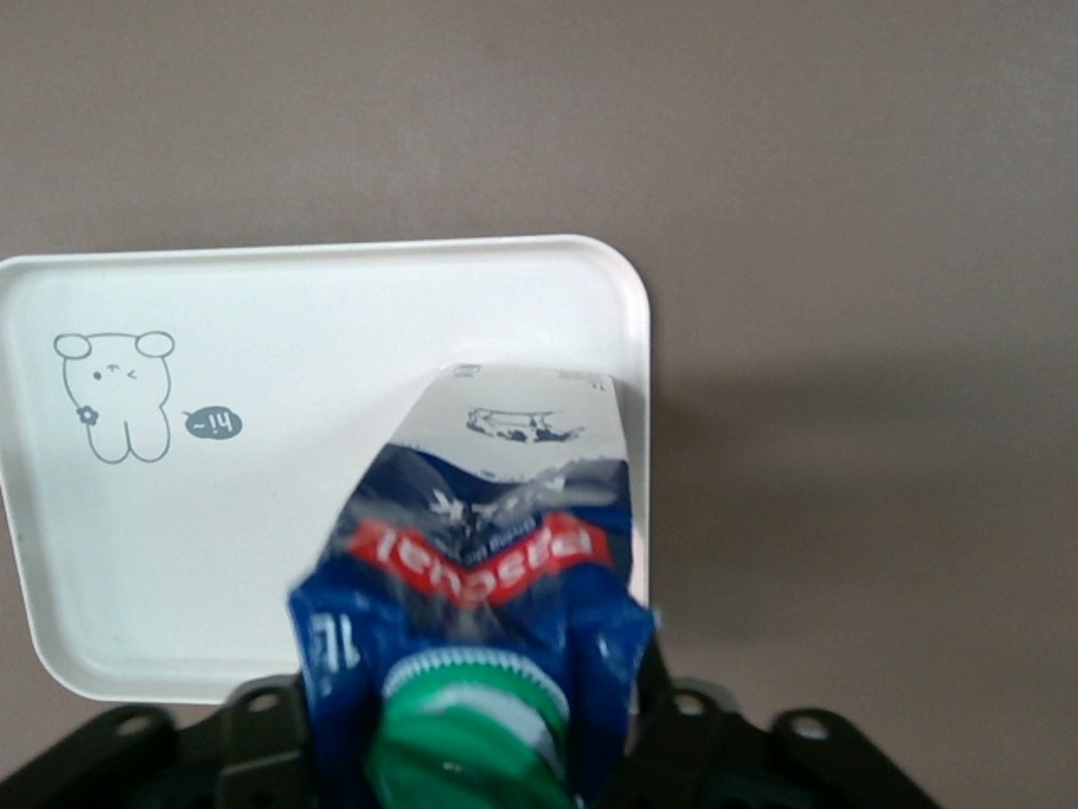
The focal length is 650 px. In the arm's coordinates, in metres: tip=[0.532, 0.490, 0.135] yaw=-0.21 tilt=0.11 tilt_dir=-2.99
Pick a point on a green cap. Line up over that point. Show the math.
Green cap: at (464, 723)
Spot straight below the gripper: (548, 489)
Error right in the image ≈ 0.006 m (measured parallel to the ground, though from here the point appears left of the landing spot)
Error up in the image ≈ 0.025 m (measured parallel to the ground, though from here the point appears below the landing spot)
Image right, in the arm's axes = (cos(yaw), sin(yaw)) = (cos(-0.21), sin(-0.21)) = (0.978, -0.208)
Image up, in the arm's axes = (-sin(yaw), cos(yaw)) = (0.208, 0.978)
Move = error right * image right + error up * image up = 0.006 * (0.978, -0.208) + 0.025 * (0.208, 0.978) = (0.011, 0.023) m
New position = tip + move = (0.532, 0.490) + (0.011, 0.023) = (0.543, 0.513) m
Length of the move = sqrt(0.011^2 + 0.023^2) = 0.025 m
Lined up to begin with (within 0.02 m)? 0.025 >= 0.02, so no
